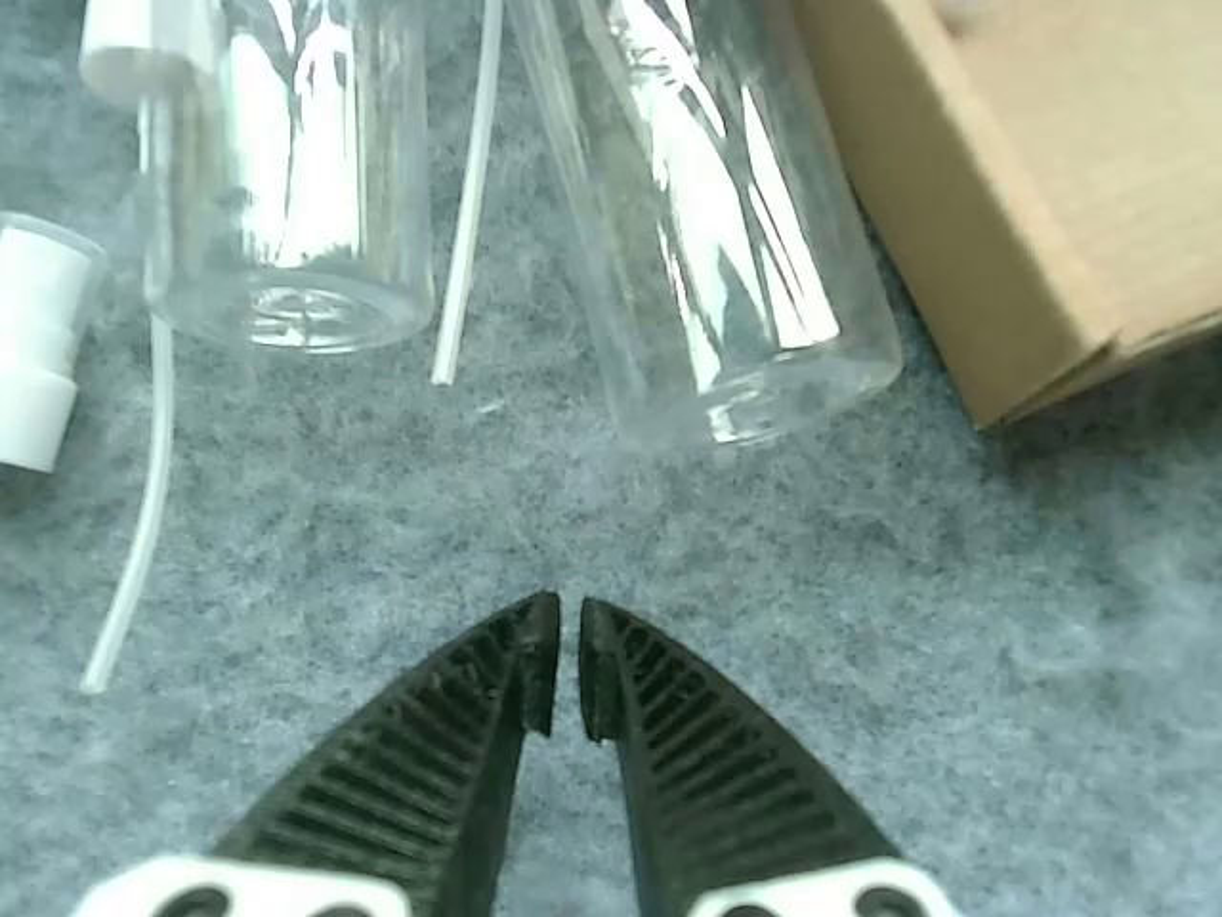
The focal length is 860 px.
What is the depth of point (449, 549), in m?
0.148
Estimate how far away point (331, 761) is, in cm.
9.1
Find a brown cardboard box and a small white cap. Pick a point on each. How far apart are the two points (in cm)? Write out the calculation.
Brown cardboard box: at (1079, 209), depth ≈ 14.8 cm
Small white cap: at (52, 268), depth ≈ 15.1 cm
Difference across the image ≈ 17.8 cm
Depth difference = 15.1 - 14.8 = 0.3 cm
Total distance = sqrt(difference across the image^2 + depth difference^2) = sqrt(17.8^2 + 0.3^2) = 17.8 cm
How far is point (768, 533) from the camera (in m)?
0.146
